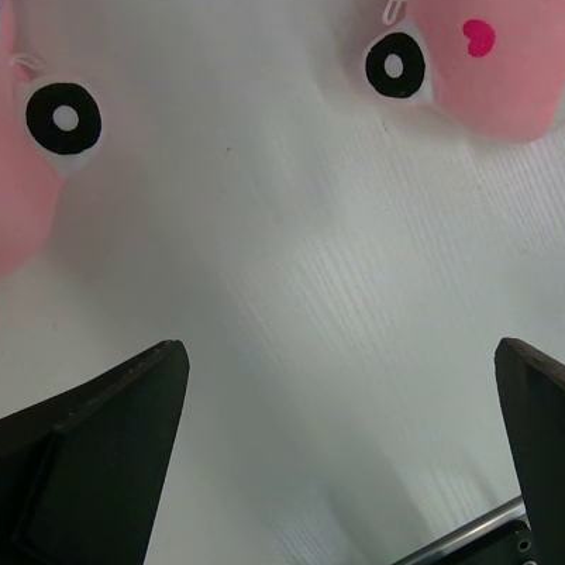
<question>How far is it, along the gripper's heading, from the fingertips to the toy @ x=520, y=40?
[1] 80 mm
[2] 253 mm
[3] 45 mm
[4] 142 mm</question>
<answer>[4] 142 mm</answer>
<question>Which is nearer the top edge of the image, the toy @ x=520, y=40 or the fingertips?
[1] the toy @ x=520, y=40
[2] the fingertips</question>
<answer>[1] the toy @ x=520, y=40</answer>
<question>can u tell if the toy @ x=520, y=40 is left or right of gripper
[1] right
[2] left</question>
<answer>[1] right</answer>
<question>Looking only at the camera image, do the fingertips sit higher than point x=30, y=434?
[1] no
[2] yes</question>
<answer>[2] yes</answer>
